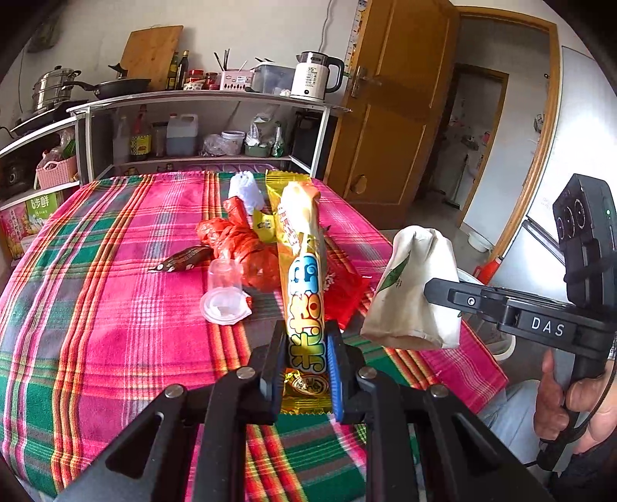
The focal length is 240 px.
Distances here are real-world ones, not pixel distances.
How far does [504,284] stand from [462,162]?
339.6 cm

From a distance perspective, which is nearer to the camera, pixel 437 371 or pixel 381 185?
pixel 437 371

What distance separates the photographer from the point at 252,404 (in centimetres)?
6.7

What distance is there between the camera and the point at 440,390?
2.47 inches

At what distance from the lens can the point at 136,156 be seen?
33.97 inches

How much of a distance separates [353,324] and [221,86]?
3.577 ft

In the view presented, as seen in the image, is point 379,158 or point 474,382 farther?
point 379,158

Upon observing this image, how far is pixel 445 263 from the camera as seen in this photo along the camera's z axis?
157 mm

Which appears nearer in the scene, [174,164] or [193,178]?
[193,178]

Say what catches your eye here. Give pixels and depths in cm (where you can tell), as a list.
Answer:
- desk [96,309]
- small yellow packet [264,226]: 28.6 cm
- small brown wrapper [183,260]: 22.3 cm
- kettle [314,77]: 74.6 cm
- shelf [208,100]
- clear plastic cup [226,297]

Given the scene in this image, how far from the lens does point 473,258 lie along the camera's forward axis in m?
1.721

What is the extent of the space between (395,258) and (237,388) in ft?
0.429

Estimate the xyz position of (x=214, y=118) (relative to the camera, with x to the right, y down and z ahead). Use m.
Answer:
(-0.495, -0.806, 1.052)

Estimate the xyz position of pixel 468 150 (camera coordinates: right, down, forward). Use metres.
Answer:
(2.603, -1.825, 2.772)

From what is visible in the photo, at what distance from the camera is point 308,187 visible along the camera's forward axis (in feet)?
0.423

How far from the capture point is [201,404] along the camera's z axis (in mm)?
64

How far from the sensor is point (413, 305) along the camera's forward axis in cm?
15.1

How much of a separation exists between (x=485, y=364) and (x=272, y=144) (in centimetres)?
127.9
